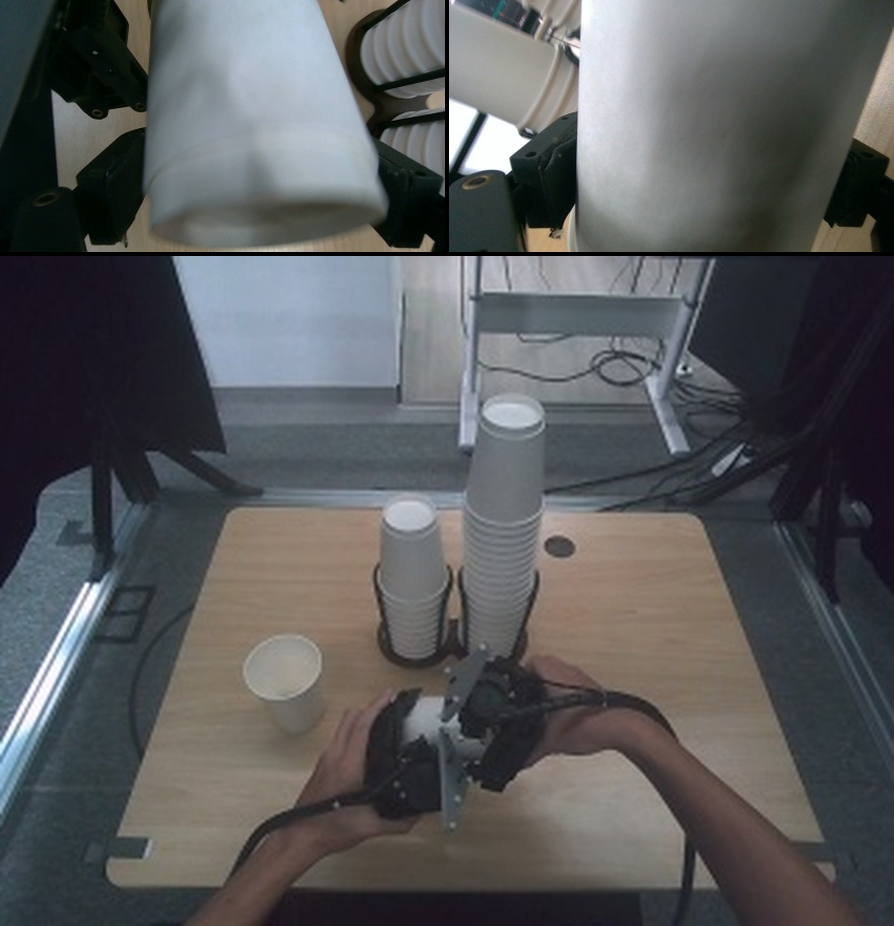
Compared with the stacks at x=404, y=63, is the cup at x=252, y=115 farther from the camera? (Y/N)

N.

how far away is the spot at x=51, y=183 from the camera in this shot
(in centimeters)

It's about 18.4 centimetres away.

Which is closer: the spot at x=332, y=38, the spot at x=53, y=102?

The spot at x=53, y=102, by the look of it.

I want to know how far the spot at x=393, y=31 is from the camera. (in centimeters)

Depth: 19.6 centimetres.

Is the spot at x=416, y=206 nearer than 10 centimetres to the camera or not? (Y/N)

Y.

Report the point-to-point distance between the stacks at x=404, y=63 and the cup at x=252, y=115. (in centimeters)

About 20.6 centimetres, straight-line.

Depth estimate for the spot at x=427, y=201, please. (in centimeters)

I'd estimate 6.5 centimetres.

